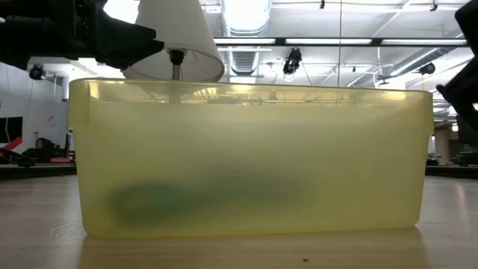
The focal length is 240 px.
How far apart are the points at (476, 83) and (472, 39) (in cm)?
11.1
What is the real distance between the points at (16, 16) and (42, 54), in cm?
5.5
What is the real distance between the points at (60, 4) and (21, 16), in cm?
12.3
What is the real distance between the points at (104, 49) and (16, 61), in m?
0.144
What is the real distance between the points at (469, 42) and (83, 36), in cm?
47.3
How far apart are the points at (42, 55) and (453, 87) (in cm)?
50.2
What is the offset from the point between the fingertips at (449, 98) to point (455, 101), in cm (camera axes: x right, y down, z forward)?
0.0, 0.4, -0.5
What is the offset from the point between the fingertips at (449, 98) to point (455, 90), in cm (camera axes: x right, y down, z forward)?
-0.1, -0.5, -0.8
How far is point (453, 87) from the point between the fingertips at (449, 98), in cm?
0.9
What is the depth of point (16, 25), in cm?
33.4
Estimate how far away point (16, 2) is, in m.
0.349
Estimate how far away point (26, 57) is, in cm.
37.2
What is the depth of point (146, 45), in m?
0.405
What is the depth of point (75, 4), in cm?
28.0
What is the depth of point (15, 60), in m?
0.351
